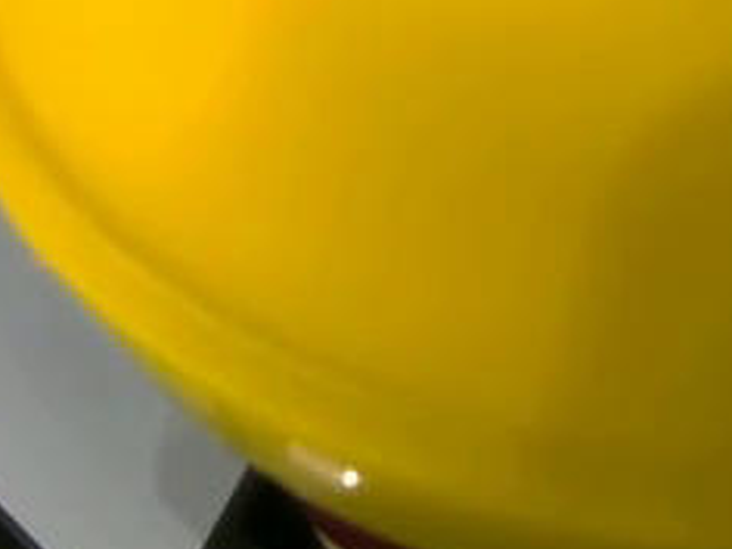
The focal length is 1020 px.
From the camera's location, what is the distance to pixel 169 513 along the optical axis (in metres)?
1.255

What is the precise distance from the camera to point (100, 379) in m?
1.350

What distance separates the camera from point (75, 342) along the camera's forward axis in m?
1.386

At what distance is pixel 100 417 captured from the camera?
4.344 feet

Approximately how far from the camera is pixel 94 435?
4.314 feet

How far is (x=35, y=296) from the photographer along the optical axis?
4.690 ft

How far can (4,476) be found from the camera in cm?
131.6
